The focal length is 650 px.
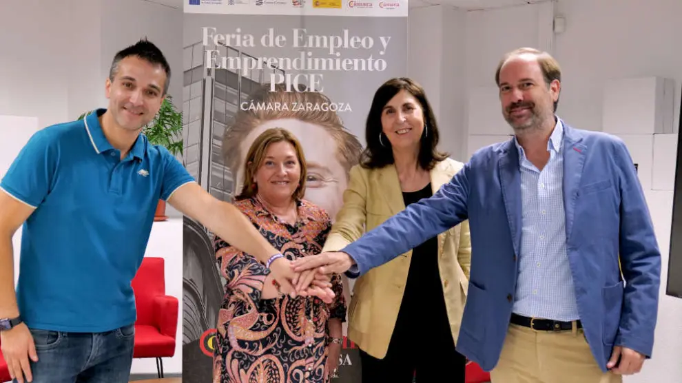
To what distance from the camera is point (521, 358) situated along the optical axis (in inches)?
85.9

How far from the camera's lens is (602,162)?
6.88ft

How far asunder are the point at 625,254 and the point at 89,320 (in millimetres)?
1773

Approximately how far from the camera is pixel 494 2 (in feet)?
24.0

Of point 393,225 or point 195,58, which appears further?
point 195,58

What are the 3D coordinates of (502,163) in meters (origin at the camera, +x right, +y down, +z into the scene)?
(0.56, -0.10, 2.26)

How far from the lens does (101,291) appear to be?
218cm

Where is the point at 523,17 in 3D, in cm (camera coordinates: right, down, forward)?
(208, -199, 740)

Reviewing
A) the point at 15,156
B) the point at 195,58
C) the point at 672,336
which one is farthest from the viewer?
the point at 15,156

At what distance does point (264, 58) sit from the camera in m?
2.94

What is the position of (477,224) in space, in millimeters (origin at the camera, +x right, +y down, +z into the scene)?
(484, 116, 2291)

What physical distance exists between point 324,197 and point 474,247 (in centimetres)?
85

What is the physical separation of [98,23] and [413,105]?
15.4 ft

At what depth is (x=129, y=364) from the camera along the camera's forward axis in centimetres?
234

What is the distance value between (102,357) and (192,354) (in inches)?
33.4

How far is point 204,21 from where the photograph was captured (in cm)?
290

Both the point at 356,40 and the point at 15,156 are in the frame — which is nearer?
the point at 356,40

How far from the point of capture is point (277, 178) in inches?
103

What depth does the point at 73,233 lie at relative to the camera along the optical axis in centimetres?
212

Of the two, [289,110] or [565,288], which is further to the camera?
[289,110]

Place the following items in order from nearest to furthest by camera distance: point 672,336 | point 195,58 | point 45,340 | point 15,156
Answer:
1. point 45,340
2. point 195,58
3. point 672,336
4. point 15,156

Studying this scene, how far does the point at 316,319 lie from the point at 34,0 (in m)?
5.12

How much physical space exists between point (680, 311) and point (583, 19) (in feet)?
13.7
